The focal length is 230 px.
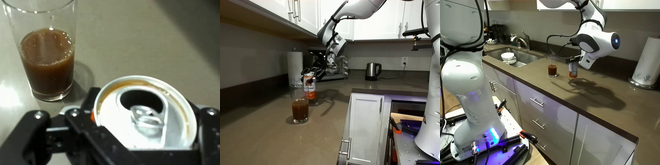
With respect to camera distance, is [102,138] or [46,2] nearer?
[102,138]

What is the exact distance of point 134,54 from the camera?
0.389 meters

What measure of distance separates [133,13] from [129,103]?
0.336m

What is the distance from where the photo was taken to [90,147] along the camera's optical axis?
0.303 ft

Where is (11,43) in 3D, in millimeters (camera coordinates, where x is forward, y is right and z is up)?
(369, -167, 67)

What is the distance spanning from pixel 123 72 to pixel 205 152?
0.915 feet

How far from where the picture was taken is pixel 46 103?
12.31 inches

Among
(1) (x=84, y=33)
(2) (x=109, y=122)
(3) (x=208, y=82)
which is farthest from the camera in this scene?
(1) (x=84, y=33)

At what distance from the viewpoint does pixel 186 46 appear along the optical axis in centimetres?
41.8

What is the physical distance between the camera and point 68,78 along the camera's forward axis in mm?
295

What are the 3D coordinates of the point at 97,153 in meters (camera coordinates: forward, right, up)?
(0.086, -0.005, -0.027)

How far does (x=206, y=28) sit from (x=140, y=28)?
132 mm

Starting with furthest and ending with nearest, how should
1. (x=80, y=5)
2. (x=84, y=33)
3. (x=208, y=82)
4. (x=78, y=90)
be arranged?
(x=80, y=5) > (x=84, y=33) > (x=208, y=82) > (x=78, y=90)

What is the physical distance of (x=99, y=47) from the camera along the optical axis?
1.278ft

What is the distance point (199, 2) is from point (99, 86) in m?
0.320

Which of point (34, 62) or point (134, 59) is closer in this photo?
point (34, 62)

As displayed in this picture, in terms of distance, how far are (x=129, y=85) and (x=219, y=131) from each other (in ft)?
0.231

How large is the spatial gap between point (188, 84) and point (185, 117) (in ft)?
0.792

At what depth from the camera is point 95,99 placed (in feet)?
0.467

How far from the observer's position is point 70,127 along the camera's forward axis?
0.370 ft

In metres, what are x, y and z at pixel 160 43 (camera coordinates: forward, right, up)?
(0.413, 0.089, 0.070)

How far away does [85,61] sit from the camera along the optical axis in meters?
0.366

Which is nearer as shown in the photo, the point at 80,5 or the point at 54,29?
the point at 54,29
